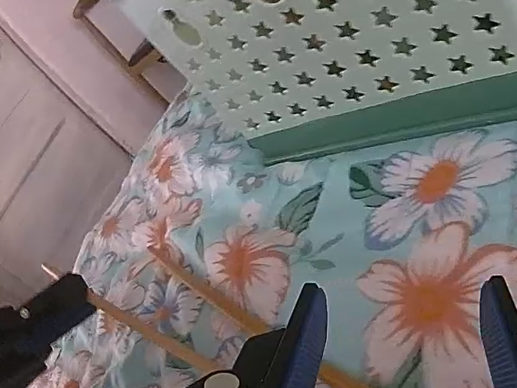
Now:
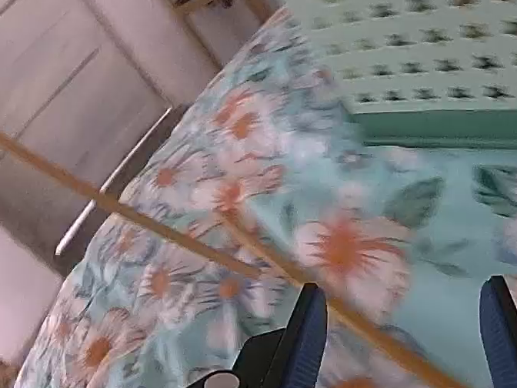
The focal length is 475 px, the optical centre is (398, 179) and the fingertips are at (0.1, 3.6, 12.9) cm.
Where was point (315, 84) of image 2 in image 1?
[222, 119]
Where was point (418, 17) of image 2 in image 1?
[266, 40]
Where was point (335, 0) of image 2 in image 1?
[198, 41]
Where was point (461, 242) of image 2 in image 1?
[335, 238]
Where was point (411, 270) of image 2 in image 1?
[291, 271]
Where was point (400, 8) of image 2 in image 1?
[249, 36]
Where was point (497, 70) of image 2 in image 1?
[347, 72]
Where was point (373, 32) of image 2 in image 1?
[236, 63]
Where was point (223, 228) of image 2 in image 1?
[155, 263]
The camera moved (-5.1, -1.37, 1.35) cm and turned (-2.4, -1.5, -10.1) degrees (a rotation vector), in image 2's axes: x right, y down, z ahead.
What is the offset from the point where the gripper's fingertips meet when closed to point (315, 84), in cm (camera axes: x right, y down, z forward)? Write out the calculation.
In image 1: (222, 119)
Lens distortion: too large to triangulate
Estimated depth ≈ 31.3 cm
Right of the camera ≈ -5.6 cm
Down from the camera ≈ -6.5 cm
Offset = (right, down, depth) - fingertips = (-5.6, -6.5, 31.3) - (0.1, 3.6, 12.9) = (-5.7, -10.1, 18.4) cm
Between the fingers? no
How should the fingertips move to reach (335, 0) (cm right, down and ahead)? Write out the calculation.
In image 1: (198, 41)
Lens distortion: too large to triangulate
Estimated depth ≈ 19.9 cm
Right of the camera ≈ -2.8 cm
Down from the camera ≈ -8.0 cm
Offset = (right, down, depth) - fingertips = (-2.8, -8.0, 19.9) - (0.1, 3.6, 12.9) = (-2.9, -11.6, 7.0) cm
Between the fingers? no
